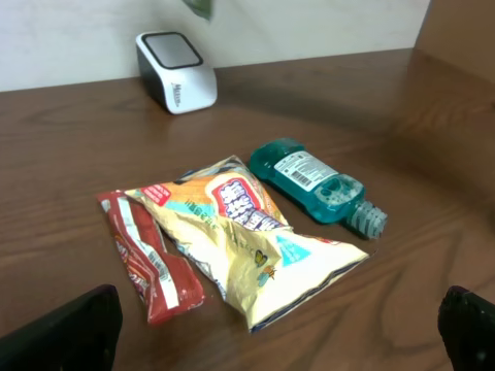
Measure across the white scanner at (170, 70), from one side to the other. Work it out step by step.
Actual size ≈ 10.6 cm
Opposite edges: (143, 78), (205, 62)
Size in the image = √((205 - 143)² + (78 - 62)²) = 64 px
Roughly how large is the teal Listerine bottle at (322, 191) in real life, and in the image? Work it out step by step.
Actual size ≈ 17.1 cm
Opposite edges: (259, 149), (382, 230)
Size in the image = √((382 - 259)² + (230 - 149)²) = 147 px
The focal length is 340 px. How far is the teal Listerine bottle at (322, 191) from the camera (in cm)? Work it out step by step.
Distance from the camera = focal length · actual size / size in the image = 340 · 17.1 / 147 = 39.6 cm
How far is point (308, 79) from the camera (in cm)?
71.2
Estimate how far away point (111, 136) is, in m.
0.451
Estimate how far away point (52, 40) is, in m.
0.506
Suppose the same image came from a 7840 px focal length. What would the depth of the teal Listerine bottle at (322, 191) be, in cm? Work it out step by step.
Distance from the camera = focal length · actual size / size in the image = 7840 · 17.1 / 147 = 912.0 cm
